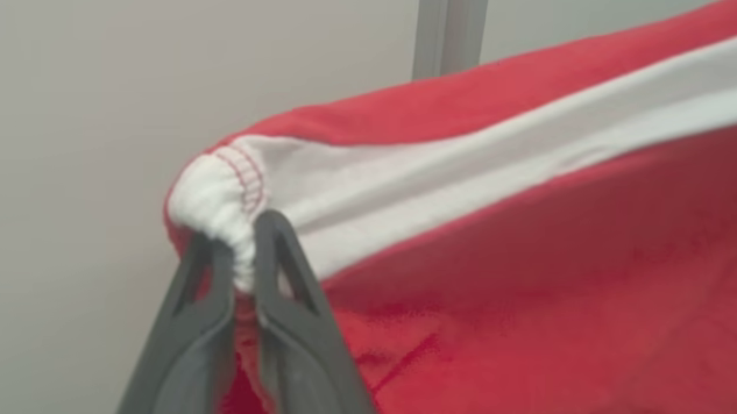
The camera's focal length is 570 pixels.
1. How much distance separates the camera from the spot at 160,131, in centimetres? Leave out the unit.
32.5
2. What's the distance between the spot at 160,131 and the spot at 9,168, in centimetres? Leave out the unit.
8.7
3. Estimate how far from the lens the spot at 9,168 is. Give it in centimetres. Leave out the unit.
27.5
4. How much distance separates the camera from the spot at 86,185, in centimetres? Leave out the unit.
30.7
